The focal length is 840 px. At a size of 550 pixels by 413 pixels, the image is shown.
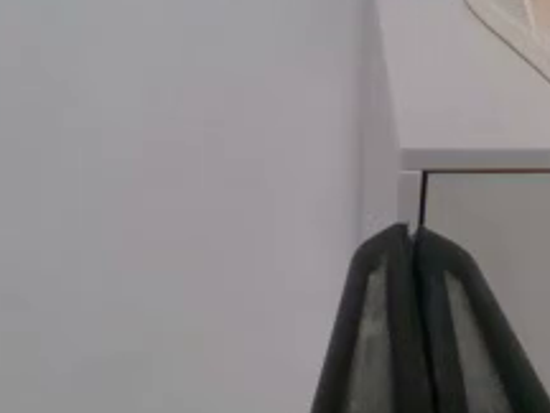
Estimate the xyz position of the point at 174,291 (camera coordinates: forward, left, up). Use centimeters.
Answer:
(73.2, 8.8, -7.6)

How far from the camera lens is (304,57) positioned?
0.618 m

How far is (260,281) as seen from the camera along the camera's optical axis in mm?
725

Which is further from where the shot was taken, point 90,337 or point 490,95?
point 90,337

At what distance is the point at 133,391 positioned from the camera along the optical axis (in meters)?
0.797

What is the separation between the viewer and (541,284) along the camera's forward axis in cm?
36.5

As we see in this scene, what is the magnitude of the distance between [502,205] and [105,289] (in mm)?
466

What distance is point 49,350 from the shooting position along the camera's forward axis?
2.533 feet

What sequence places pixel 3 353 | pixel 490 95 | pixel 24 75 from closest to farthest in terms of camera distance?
pixel 490 95, pixel 24 75, pixel 3 353

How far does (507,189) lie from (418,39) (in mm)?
117

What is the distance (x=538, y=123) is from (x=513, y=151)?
0.085ft

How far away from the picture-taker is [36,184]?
0.681 metres

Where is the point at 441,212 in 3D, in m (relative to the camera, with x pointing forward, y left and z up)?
(0.342, -0.069, -0.003)

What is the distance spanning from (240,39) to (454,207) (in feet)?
1.031

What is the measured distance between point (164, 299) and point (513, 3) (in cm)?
43.3

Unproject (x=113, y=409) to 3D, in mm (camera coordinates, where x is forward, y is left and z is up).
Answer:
(811, 159, -199)

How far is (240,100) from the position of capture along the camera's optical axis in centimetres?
63.8

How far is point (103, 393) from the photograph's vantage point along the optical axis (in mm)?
801

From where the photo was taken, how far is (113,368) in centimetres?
78.2

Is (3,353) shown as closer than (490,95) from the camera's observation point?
No

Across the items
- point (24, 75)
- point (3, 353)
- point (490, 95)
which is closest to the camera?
point (490, 95)

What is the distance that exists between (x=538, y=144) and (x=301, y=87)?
319mm
